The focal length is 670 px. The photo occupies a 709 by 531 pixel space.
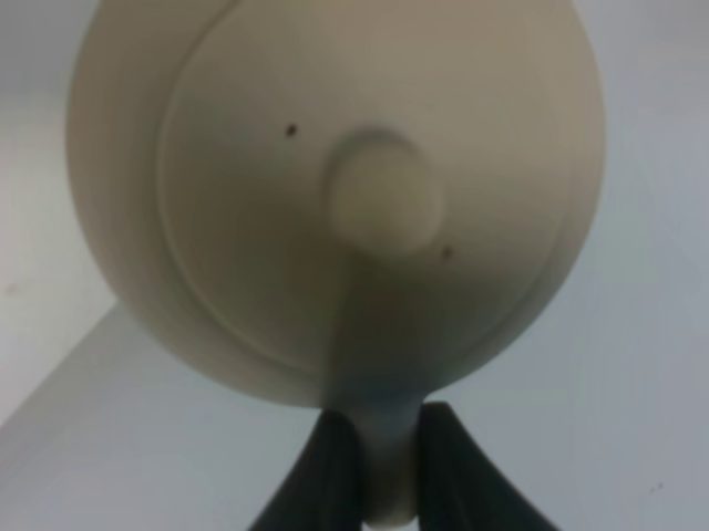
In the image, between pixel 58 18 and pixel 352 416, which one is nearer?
pixel 352 416

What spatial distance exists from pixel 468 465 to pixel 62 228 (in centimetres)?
22.0

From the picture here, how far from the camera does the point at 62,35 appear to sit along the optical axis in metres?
0.187

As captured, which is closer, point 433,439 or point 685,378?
point 433,439

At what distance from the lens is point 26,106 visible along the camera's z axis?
7.86 inches

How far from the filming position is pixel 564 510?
0.314 m

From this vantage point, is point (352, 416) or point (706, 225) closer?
point (352, 416)

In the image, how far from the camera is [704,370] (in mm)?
270

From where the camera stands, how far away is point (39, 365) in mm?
354

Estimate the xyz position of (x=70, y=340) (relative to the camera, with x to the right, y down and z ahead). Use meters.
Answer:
(-0.148, 0.037, 0.354)

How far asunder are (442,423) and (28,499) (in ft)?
1.150

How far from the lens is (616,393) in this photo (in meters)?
0.287

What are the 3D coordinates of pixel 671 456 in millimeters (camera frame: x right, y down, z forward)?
(136, 79, 287)

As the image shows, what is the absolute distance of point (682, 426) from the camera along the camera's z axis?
281 millimetres

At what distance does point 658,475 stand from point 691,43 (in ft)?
0.585

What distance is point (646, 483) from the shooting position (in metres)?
0.296
